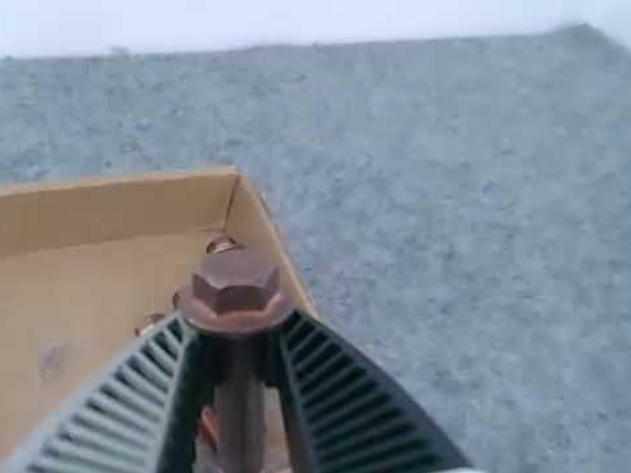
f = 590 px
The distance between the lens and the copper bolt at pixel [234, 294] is 0.108 m.
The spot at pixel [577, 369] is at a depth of 0.332 m.
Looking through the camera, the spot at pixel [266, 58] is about 0.437 m away.
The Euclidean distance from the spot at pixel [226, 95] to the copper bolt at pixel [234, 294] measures 0.316 m.
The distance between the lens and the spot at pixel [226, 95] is 0.402 m.
